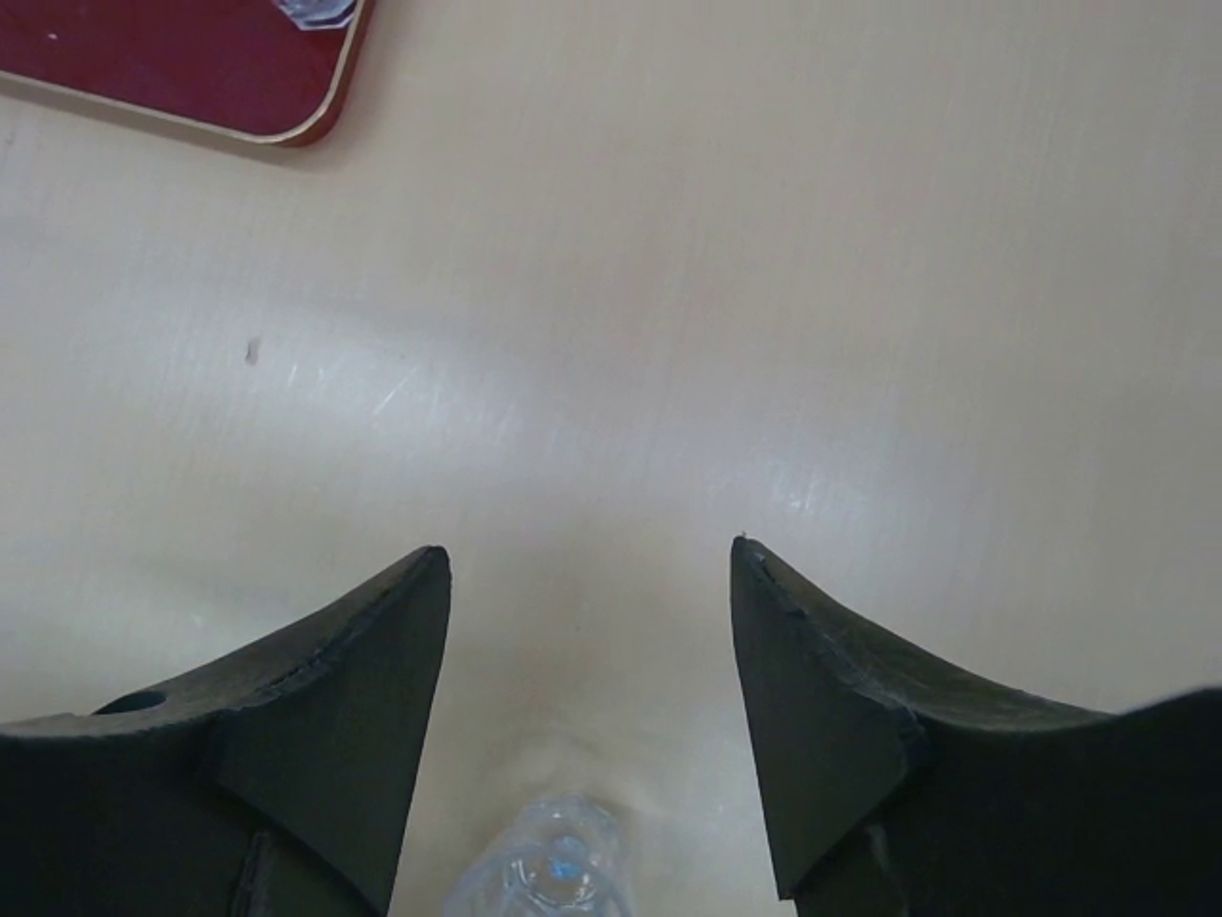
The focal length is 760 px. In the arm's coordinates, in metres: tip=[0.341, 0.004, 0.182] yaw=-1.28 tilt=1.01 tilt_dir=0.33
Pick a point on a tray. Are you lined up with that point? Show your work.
Tray: pixel (193, 65)
Spot straight below the gripper: (629, 564)
Gap right in the image ~ -0.186 m
Gap up in the image ~ 0.219 m
Image right, in the arm's axes = (cos(yaw), sin(yaw)) = (cos(-1.28), sin(-1.28)) = (0.287, -0.958)
Image up, in the arm's axes = (-sin(yaw), cos(yaw)) = (0.958, 0.287)
Move = gap right * image right + gap up * image up = -0.186 * (0.287, -0.958) + 0.219 * (0.958, 0.287) = (0.156, 0.241) m
Target = tip + move = (0.341, 0.004) + (0.156, 0.241) = (0.497, 0.245) m
Distance to move = sqrt(0.156**2 + 0.241**2) = 0.287 m
Lined up (within 0.02 m)? 0.287 >= 0.02, so no
